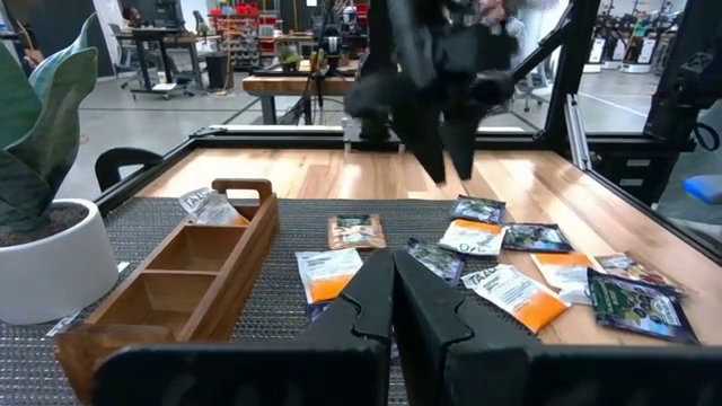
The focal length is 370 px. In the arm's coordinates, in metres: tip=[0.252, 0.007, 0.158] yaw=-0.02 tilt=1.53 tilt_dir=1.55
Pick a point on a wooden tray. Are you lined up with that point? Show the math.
Wooden tray: at (176, 303)
Spot straight below the gripper: below the picture
Gap right in the picture: about -0.172 m
Gap up in the picture: about 0.159 m
Picture right, in the arm's axes = (cos(yaw), sin(yaw)) = (cos(-0.02), sin(-0.02)) = (1.000, -0.020)
Picture up, in the arm's axes = (-sin(yaw), cos(yaw)) = (0.020, 1.000)
Move = gap right * picture right + gap up * picture up = -0.172 * (1.000, -0.020) + 0.159 * (0.020, 1.000) = (-0.169, 0.162) m
Target = tip + move = (0.252, 0.007) + (-0.169, 0.162) = (0.083, 0.169) m
Distance to move = sqrt((-0.169)^2 + 0.162^2) = 0.234 m
Lined up (within 0.02 m)? 0.234 >= 0.02, so no
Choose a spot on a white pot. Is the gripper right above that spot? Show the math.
White pot: at (59, 270)
Spot straight below the gripper: below the picture
Gap right in the picture: about -0.266 m
Gap up in the picture: about 0.163 m
Picture right, in the arm's axes = (cos(yaw), sin(yaw)) = (cos(-0.02), sin(-0.02)) = (1.000, -0.020)
Picture up, in the arm's axes = (-sin(yaw), cos(yaw)) = (0.020, 1.000)
Move = gap right * picture right + gap up * picture up = -0.266 * (1.000, -0.020) + 0.163 * (0.020, 1.000) = (-0.263, 0.168) m
Target = tip + move = (0.252, 0.007) + (-0.263, 0.168) = (-0.011, 0.175) m
Distance to move = sqrt((-0.263)^2 + 0.168^2) = 0.312 m
Lined up (within 0.02 m)? 0.312 >= 0.02, so no
